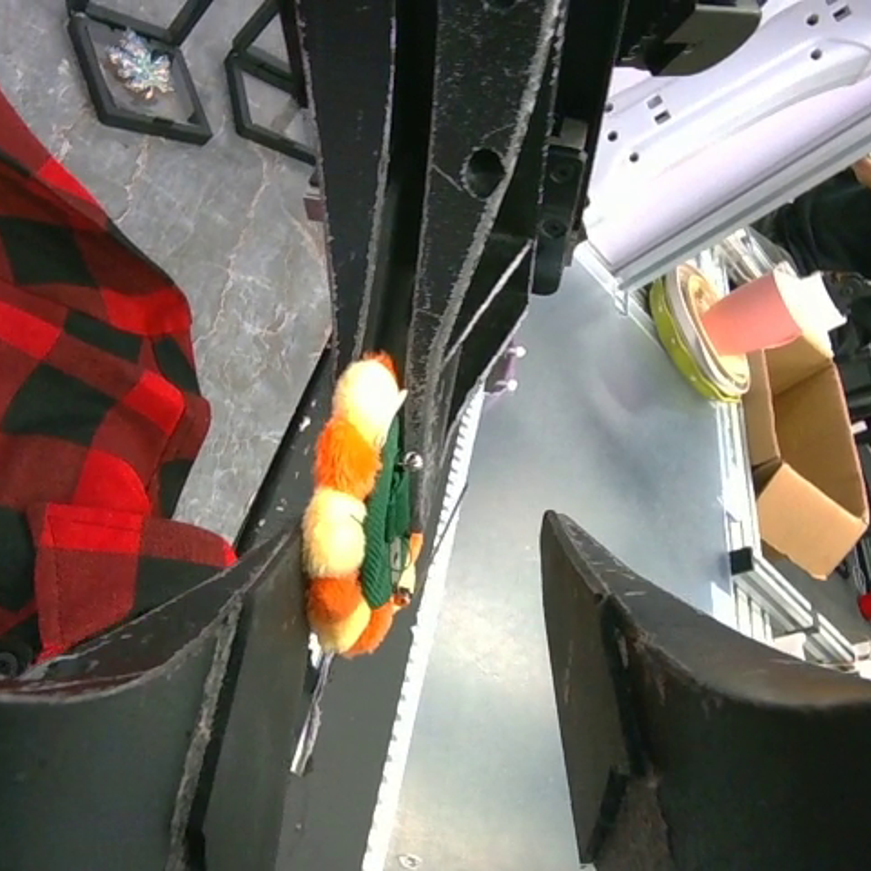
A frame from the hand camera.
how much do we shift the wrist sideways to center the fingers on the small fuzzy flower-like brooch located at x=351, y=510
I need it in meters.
0.016 m left

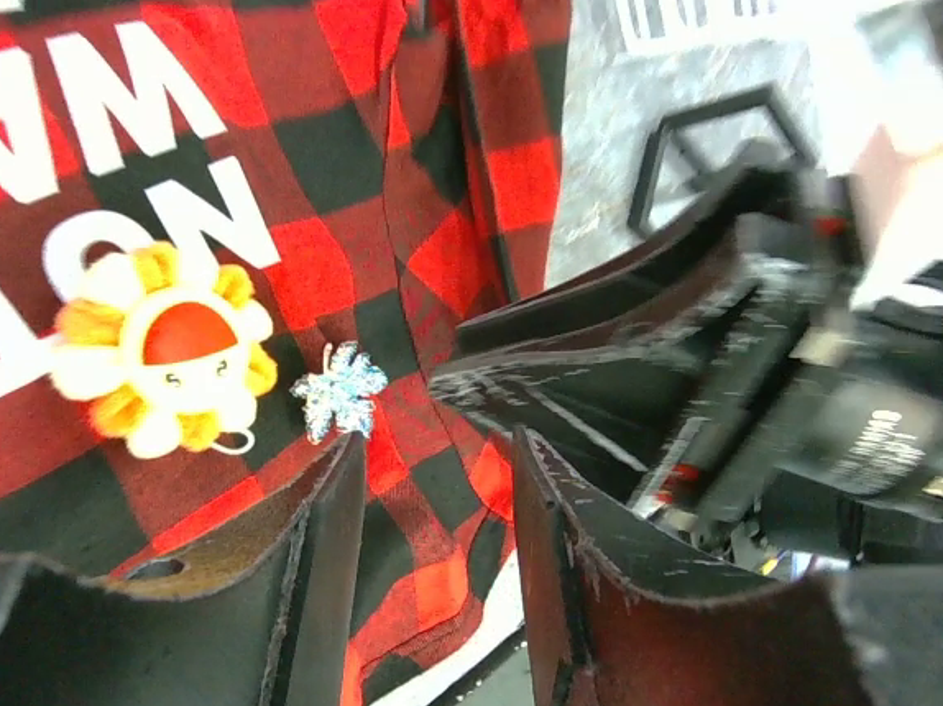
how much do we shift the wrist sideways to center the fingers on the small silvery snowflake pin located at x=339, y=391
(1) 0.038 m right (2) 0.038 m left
(2) 0.038 m left

